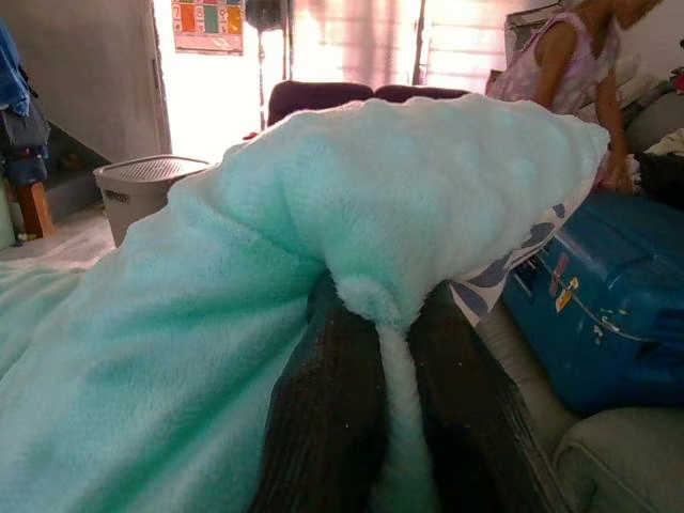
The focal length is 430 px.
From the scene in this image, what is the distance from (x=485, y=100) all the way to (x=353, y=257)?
0.08 meters

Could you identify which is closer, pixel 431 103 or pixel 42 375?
pixel 42 375

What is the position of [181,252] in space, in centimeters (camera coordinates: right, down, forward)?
(-3.5, -0.1, 9.6)

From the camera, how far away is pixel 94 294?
0.325ft

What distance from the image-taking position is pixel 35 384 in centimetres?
8.8

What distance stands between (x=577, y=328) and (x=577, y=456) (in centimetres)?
20.4

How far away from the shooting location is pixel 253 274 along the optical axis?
9.0cm

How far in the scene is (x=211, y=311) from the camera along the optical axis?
9.0 cm

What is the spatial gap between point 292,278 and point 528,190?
6.2cm

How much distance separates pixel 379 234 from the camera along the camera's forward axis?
72 millimetres

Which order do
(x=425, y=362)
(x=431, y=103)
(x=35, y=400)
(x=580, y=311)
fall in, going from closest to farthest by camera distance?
(x=425, y=362), (x=35, y=400), (x=431, y=103), (x=580, y=311)

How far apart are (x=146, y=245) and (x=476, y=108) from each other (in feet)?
0.31

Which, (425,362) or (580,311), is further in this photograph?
(580,311)

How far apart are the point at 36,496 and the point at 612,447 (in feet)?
2.18

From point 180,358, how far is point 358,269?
0.04 metres

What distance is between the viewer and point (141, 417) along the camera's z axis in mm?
75

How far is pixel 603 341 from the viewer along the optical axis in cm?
64.7

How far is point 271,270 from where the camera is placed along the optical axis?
9.0cm

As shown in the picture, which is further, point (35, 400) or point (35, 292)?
point (35, 292)

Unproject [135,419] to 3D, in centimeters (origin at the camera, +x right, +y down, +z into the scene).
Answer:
(-3.5, 2.8, 7.5)

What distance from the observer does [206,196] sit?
10.3cm

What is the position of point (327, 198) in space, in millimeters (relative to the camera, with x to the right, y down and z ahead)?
(-2, -10, 76)

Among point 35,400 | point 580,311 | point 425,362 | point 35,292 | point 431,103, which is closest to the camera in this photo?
point 425,362
